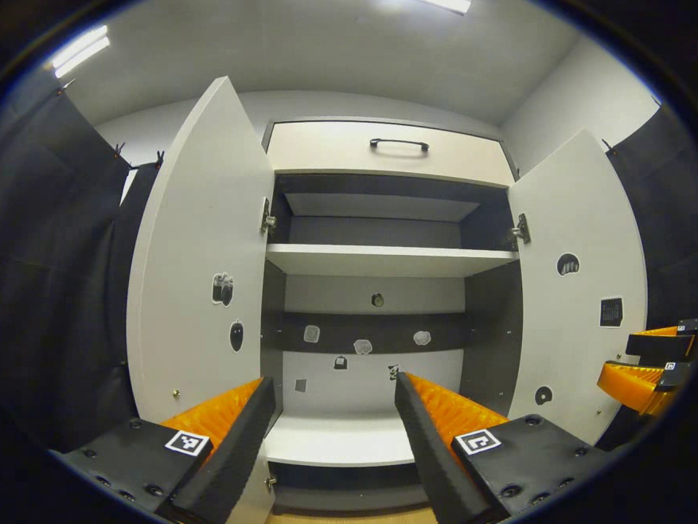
Give a pixel on the dark handle, and its distance along the optical axis in cm.
Answer: (399, 143), 48.0 cm
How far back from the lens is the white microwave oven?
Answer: Not in frame.
